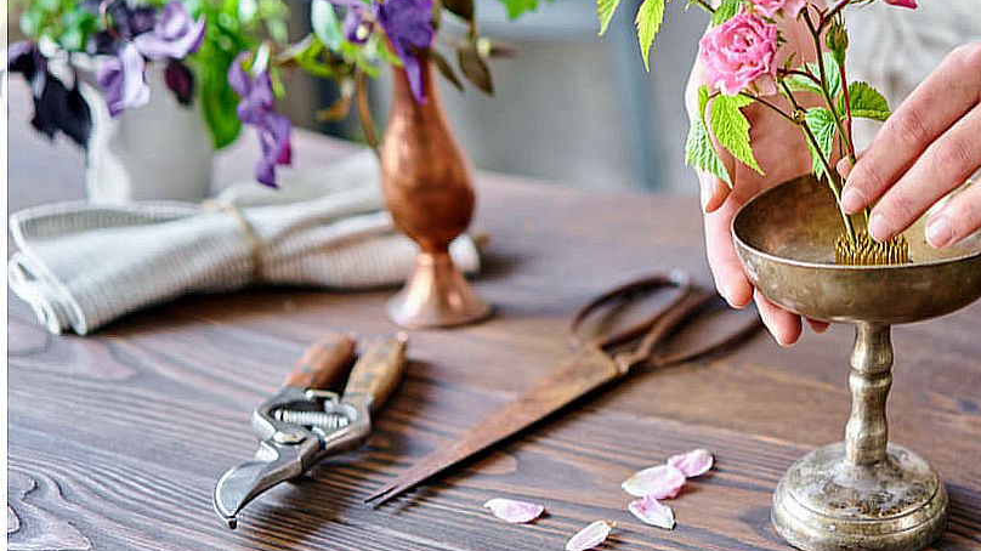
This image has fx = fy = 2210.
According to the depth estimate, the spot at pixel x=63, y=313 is 1.30 m from the camera.
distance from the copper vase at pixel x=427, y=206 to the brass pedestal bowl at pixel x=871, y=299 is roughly 0.38 m
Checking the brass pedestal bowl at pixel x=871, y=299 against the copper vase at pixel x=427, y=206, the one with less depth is the brass pedestal bowl.
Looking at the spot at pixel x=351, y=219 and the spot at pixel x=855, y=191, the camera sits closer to the spot at pixel x=855, y=191.
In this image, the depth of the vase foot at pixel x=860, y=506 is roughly 1.08 m.
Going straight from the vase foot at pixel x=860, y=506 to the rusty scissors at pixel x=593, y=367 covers 0.21 m.
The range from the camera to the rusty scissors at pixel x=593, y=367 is 1.24 m.
